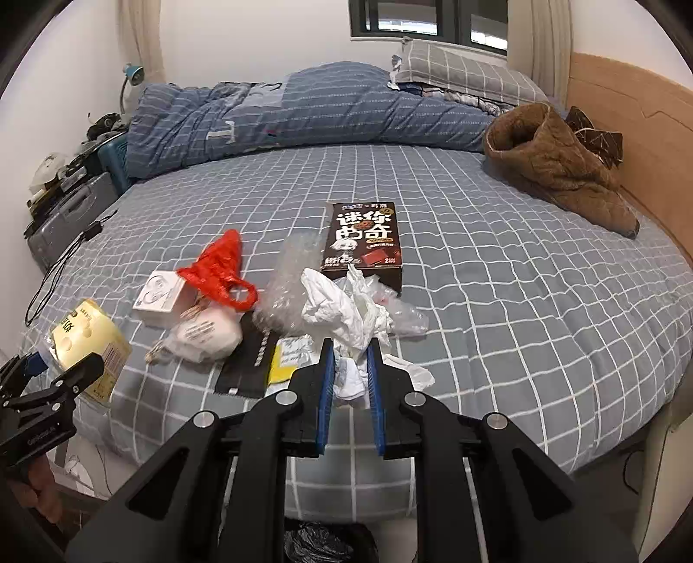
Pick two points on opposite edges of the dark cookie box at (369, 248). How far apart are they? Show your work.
Physical size ≈ 9.1 cm
Opposite edges: (324, 248), (400, 248)
Apparent size = 400 − 324 = 76 px
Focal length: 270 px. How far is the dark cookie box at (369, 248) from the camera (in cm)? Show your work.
Depth = focal length × physical size / apparent size = 270 × 9.1 / 76 = 32.3 cm
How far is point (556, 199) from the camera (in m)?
0.488
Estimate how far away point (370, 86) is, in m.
0.725
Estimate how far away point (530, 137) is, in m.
0.508
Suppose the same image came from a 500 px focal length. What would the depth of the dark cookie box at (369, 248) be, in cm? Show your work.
Depth = focal length × physical size / apparent size = 500 × 9.1 / 76 = 59.9 cm
